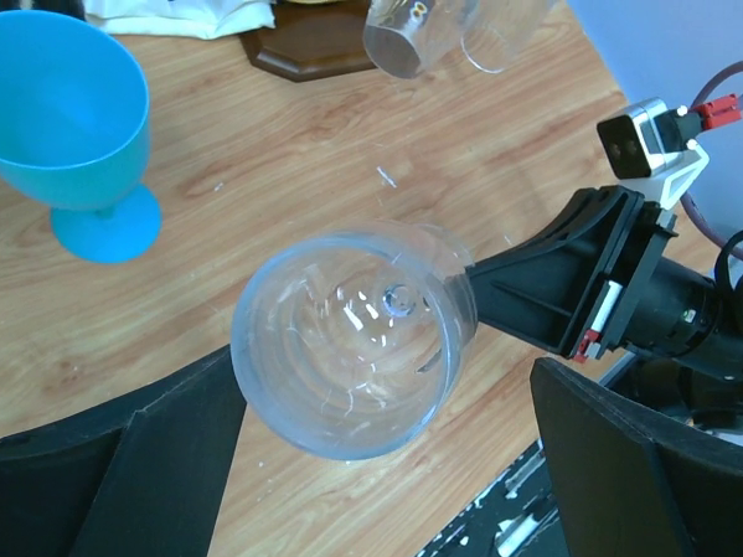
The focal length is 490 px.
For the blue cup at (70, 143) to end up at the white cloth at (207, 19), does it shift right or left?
right

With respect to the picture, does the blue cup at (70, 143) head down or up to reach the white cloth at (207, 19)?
up

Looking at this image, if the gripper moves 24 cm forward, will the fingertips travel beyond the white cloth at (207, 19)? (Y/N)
N

